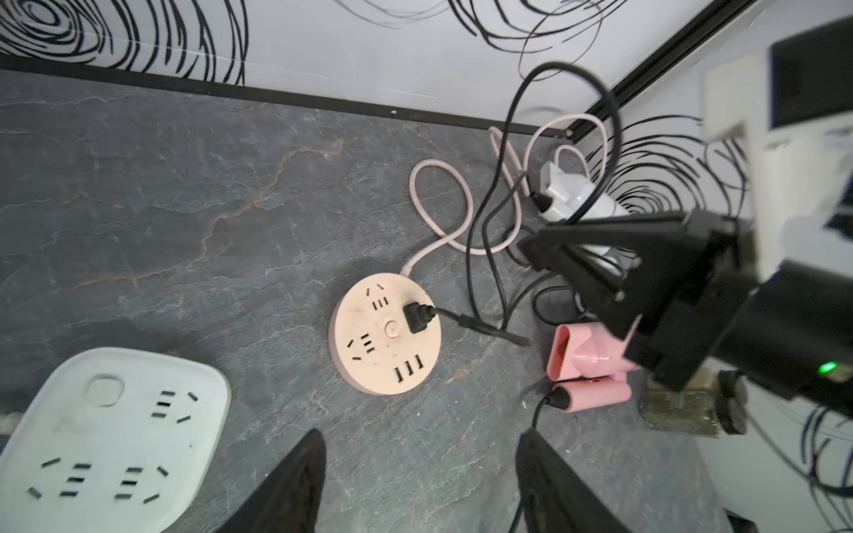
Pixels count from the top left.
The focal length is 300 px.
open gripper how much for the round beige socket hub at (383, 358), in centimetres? 11.0 centimetres
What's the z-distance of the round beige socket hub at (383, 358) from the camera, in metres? 0.275 metres
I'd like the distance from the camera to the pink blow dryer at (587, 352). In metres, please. 0.368 metres
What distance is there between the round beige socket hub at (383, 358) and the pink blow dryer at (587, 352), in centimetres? 25.8 centimetres
